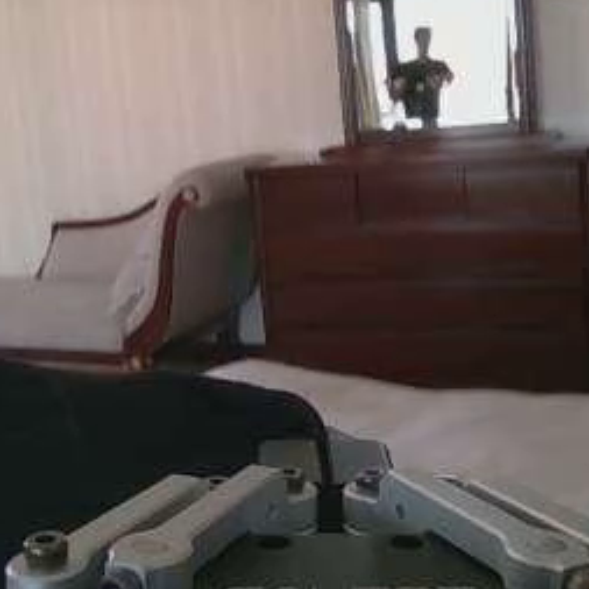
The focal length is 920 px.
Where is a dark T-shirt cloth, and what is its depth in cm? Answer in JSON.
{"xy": [420, 89], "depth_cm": 329.0}
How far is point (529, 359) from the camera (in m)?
2.875
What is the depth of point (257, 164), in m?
3.170
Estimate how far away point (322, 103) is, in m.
3.468
